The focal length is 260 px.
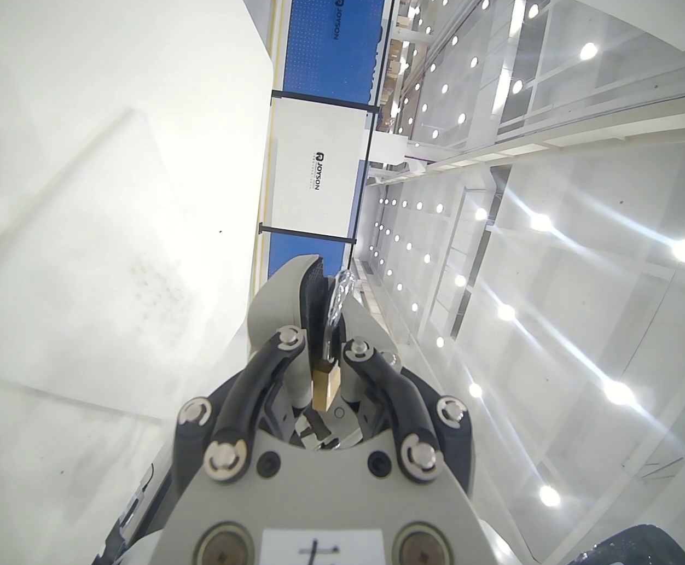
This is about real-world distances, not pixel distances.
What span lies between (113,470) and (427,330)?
11580mm

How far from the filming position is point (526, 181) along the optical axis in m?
8.49

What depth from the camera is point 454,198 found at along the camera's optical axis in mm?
10750

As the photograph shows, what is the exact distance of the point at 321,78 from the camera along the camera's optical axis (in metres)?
2.67

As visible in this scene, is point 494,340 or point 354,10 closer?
point 354,10

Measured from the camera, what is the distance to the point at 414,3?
9.59 m

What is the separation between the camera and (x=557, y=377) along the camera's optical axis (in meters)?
7.44

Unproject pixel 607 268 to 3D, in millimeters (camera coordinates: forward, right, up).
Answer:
(6478, 6764, 352)

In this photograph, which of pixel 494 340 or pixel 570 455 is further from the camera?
pixel 494 340

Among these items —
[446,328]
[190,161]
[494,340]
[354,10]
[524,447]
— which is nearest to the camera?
[190,161]

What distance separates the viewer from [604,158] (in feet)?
19.76

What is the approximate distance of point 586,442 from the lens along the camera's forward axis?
6370 millimetres

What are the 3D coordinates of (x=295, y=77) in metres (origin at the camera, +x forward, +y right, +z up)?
(2.661, -0.490, 2.150)

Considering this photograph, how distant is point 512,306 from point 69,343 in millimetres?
10451

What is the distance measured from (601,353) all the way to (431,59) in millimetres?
12266

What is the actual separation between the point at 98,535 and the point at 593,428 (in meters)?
9.78

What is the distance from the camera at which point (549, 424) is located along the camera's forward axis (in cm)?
734.9
